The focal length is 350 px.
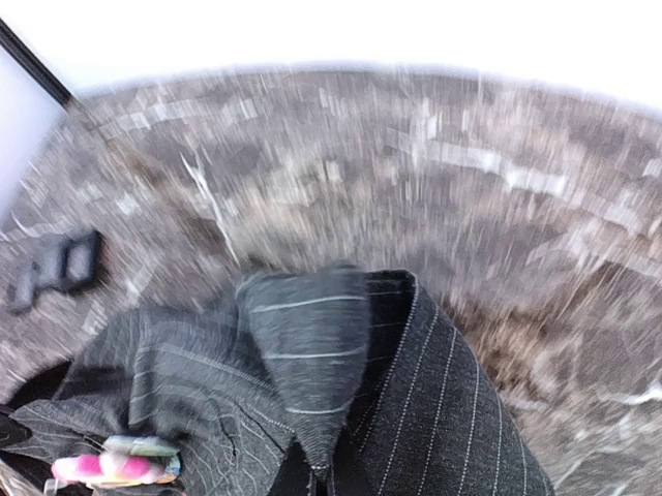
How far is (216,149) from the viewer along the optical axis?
1.271ft

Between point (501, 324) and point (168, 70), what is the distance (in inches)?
22.66

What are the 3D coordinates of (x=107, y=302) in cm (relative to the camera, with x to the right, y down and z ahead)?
(-24.0, 6.0, 34.3)

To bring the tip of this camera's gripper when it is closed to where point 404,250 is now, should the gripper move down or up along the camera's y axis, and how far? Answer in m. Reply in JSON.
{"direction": "up", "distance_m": 0.050}

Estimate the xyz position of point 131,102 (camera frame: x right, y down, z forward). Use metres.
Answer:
(-0.314, -0.241, 0.494)

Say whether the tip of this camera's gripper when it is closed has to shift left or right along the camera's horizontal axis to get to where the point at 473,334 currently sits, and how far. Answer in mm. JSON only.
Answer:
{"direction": "right", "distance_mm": 114}

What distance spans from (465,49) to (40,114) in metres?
0.816

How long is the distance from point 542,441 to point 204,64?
597 millimetres

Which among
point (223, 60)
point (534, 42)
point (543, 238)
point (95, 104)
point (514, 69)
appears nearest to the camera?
point (543, 238)

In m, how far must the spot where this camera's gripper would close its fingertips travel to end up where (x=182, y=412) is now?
0.162

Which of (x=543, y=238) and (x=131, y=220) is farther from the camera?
(x=131, y=220)

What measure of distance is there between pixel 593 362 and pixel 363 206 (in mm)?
237

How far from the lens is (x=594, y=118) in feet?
0.940

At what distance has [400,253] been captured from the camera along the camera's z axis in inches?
11.24

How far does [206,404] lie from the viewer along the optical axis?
0.688 ft

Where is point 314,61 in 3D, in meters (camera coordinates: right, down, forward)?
(-0.009, -0.239, 0.410)

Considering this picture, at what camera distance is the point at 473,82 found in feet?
1.116

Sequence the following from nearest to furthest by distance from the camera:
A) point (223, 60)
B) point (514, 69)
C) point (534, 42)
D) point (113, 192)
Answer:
point (534, 42), point (514, 69), point (113, 192), point (223, 60)

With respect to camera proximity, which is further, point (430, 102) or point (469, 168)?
point (430, 102)

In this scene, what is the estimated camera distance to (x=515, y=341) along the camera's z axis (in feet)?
0.769

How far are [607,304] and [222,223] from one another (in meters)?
0.360

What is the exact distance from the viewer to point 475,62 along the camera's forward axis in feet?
1.105

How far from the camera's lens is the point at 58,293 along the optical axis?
1.215 ft

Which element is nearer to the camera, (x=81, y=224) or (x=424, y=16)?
(x=424, y=16)

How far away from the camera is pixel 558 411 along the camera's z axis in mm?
204

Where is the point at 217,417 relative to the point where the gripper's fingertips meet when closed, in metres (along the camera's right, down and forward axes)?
(-0.068, 0.059, 0.113)

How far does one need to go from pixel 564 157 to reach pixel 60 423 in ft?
1.579
